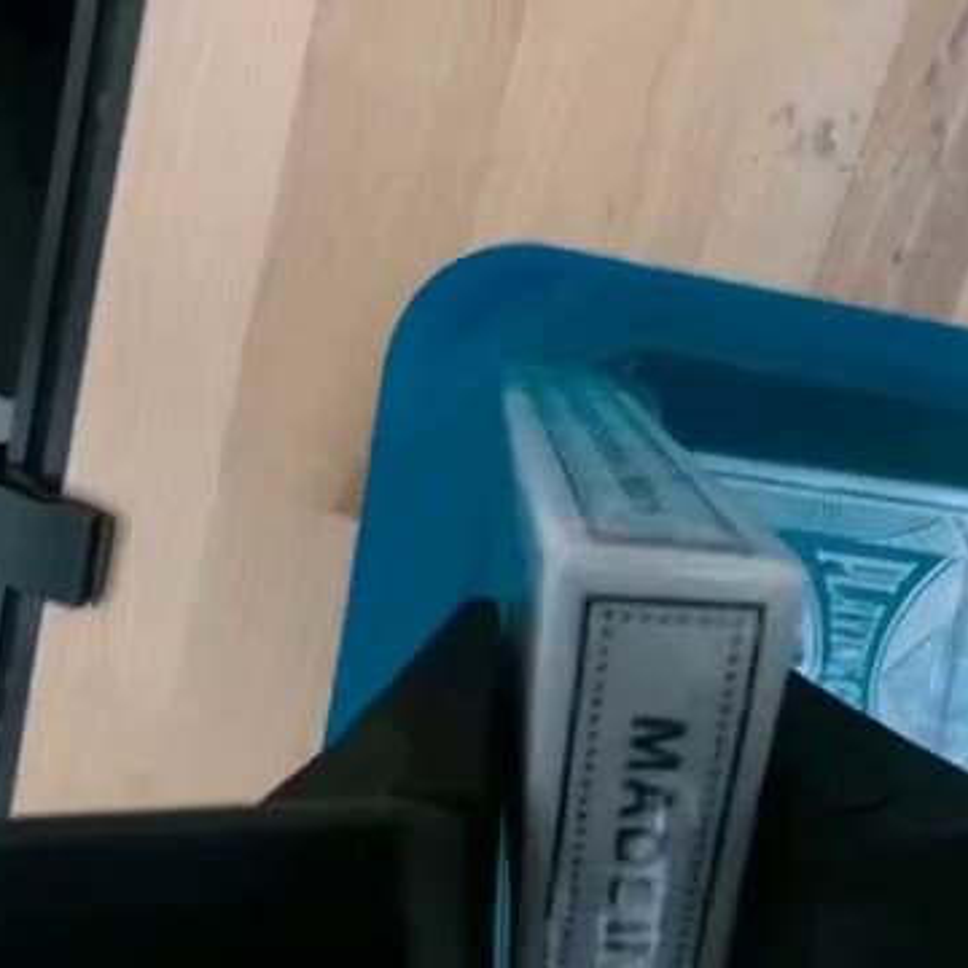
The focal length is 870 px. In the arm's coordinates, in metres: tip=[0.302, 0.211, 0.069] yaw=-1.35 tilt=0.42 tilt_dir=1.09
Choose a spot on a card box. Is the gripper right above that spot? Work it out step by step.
Card box: pixel (649, 711)
Going straight down, the gripper lands at: (663, 557)
Error right in the picture ≈ 0.015 m
Error up in the picture ≈ 0.006 m (measured parallel to the ground, though from here the point appears below the landing spot)
Picture right, in the arm's axes = (cos(yaw), sin(yaw)) = (cos(-1.35), sin(-1.35)) = (0.219, -0.976)
Picture up, in the arm's axes = (-sin(yaw), cos(yaw)) = (0.976, 0.219)
Move = error right × picture right + error up × picture up = 0.015 × (0.219, -0.976) + 0.006 × (0.976, 0.219) = (0.009, -0.013) m
Target = tip + move = (0.302, 0.211) + (0.009, -0.013) = (0.311, 0.198) m
Distance to move = √(0.009² + (-0.013)²) = 0.016 m
Lined up (within 0.02 m)? 0.016 < 0.02, so yes
